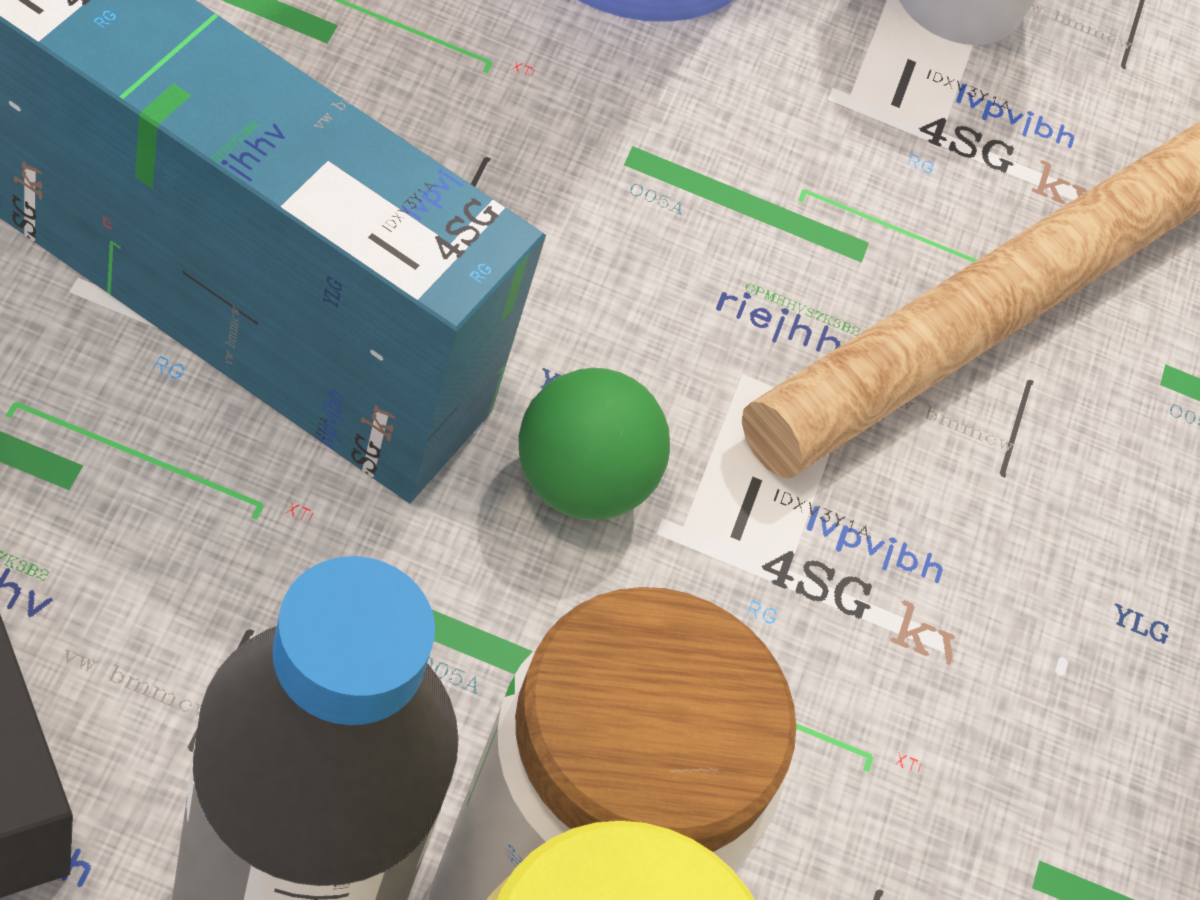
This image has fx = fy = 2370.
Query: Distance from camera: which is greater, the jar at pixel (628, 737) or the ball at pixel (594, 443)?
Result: the ball
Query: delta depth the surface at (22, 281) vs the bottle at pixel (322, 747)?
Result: 20.8cm
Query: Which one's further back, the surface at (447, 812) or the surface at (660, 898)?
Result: the surface at (447, 812)
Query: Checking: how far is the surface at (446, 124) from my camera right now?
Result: 73.4cm
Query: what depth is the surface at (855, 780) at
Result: 64.3cm
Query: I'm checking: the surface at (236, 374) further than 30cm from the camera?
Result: yep
